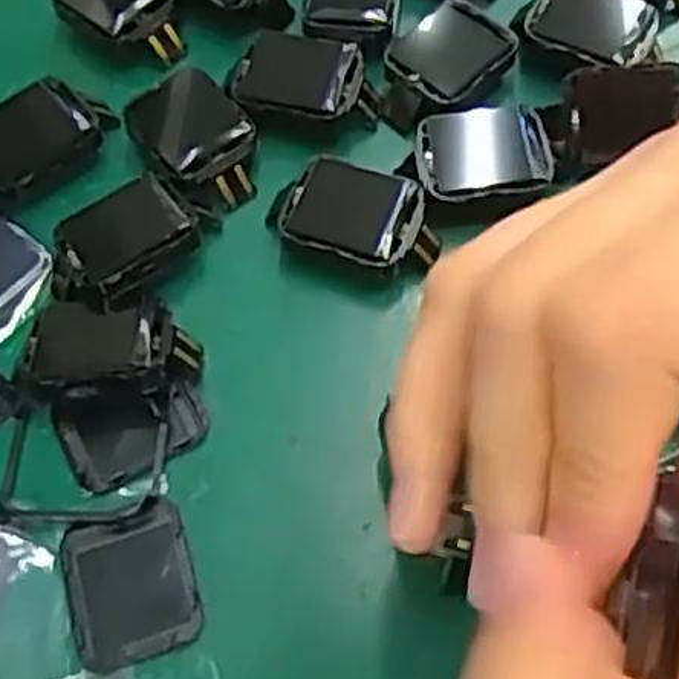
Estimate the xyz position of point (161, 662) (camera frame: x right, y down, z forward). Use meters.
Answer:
(-0.046, 0.083, 0.246)

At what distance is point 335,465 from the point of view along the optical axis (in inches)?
10.58

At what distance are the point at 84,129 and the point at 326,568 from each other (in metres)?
0.158

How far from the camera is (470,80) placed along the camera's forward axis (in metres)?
0.297

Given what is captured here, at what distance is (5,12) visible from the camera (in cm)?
34.5

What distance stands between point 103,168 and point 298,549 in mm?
143

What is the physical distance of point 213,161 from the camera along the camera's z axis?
292 mm

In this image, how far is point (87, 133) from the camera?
29.8 centimetres

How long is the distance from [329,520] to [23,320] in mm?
112

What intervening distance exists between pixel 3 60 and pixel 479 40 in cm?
17.0

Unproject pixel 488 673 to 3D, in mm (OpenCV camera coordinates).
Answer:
(14, 32, 91)

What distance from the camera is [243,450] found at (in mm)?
269

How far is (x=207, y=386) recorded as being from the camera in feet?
0.909

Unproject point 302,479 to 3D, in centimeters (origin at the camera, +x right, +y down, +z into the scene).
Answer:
(-1.1, 3.9, 26.7)

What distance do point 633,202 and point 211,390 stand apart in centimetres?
16.7

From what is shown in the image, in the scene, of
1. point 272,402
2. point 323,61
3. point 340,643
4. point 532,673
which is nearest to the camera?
point 532,673

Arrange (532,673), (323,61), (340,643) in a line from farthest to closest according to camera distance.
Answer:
1. (323,61)
2. (340,643)
3. (532,673)

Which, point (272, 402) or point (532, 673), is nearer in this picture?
point (532, 673)

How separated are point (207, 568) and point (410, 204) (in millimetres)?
121

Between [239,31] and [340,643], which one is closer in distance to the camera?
[340,643]

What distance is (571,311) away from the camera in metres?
0.122

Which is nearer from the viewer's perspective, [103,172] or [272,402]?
[272,402]

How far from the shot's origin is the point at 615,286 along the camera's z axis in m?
0.120
